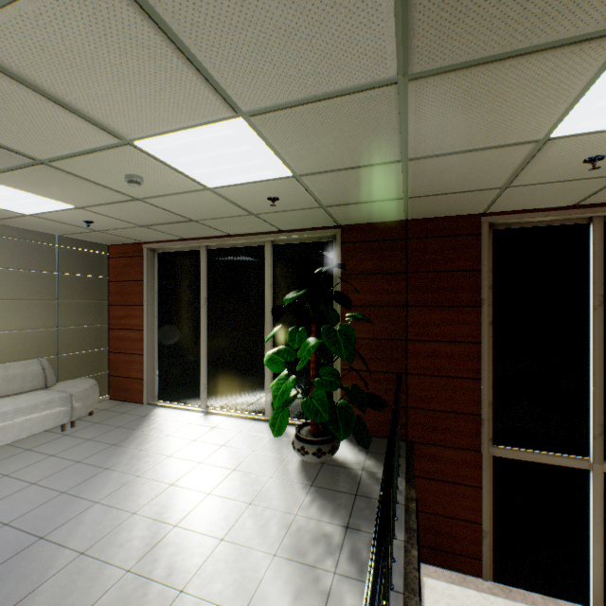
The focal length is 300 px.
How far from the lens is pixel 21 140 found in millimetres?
2301

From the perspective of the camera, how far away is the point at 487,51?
149 cm

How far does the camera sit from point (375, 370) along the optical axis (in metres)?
4.65

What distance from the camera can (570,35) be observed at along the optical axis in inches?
55.0

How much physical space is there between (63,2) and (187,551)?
353 cm

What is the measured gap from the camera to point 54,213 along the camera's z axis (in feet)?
13.7

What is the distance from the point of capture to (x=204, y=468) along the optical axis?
12.4 ft

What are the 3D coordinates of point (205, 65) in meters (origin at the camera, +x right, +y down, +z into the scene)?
(-0.50, -1.23, 1.58)

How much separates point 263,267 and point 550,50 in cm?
447

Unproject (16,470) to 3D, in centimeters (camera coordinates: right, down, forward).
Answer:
(-353, 206, 373)

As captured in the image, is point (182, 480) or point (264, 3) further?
point (182, 480)

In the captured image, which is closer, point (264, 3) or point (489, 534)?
point (264, 3)

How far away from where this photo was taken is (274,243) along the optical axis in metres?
5.39

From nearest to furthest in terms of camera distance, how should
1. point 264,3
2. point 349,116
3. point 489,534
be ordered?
point 264,3 < point 349,116 < point 489,534

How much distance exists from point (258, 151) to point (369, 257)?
2.66 meters

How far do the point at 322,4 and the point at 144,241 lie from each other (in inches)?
233

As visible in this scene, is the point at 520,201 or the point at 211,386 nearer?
the point at 520,201

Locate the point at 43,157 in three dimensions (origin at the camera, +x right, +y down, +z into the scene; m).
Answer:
(-2.20, -1.23, 2.57)

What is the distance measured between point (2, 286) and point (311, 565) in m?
5.85

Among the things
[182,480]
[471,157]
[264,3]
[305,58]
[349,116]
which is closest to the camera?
[264,3]

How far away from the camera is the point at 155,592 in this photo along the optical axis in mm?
2156

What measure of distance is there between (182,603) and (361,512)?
65.5 inches

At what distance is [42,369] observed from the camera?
201 inches
